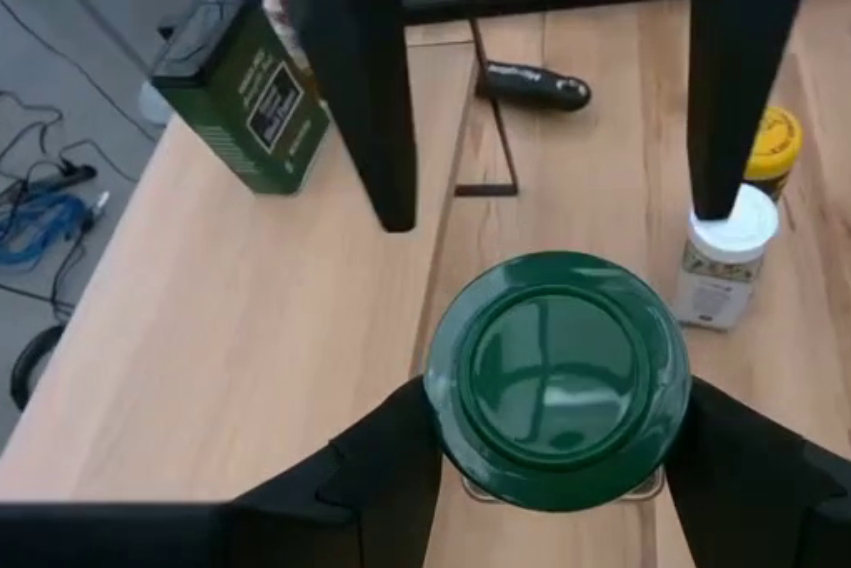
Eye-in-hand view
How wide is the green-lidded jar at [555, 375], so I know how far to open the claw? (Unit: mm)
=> 44
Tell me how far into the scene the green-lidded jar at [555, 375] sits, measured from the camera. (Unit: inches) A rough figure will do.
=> 3
